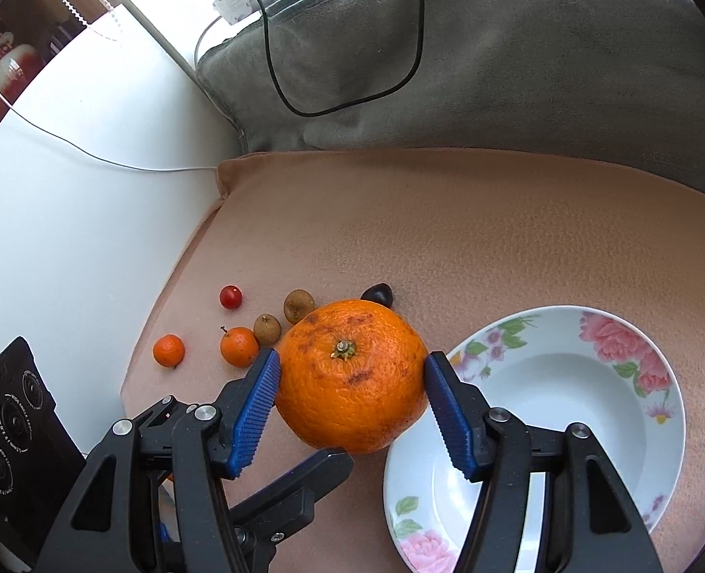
Query: the point at column 382, row 164 vs the point at column 450, row 41, which is further away
Result: The point at column 382, row 164.
Query: I'm wondering how far the point at column 372, row 192 is from the point at column 168, row 110.
Result: Approx. 32.8 cm.
Query: Which one's nearer, the point at column 376, row 109 or the point at column 546, row 372?
Result: The point at column 546, row 372.
Query: Estimate the distance that separates the point at column 376, row 109 and the point at column 450, row 41.
Result: Approx. 10.8 cm.
Query: Next, the distance between the point at column 467, row 231 and the point at column 382, row 164.
Result: Approx. 13.0 cm.
